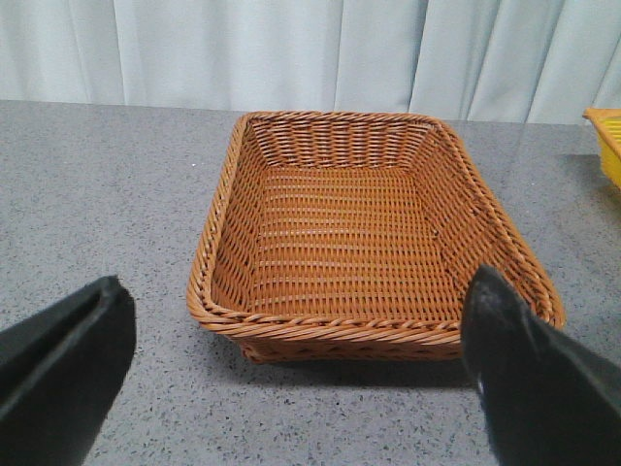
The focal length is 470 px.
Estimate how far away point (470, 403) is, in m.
0.318
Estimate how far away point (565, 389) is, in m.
0.072
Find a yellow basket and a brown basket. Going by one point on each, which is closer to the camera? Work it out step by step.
Yellow basket: pixel (606, 118), depth ≈ 56.6 cm
Brown basket: pixel (352, 227), depth ≈ 46.5 cm
Depths: 46.5 < 56.6
Closer: brown basket
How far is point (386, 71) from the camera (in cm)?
69.9
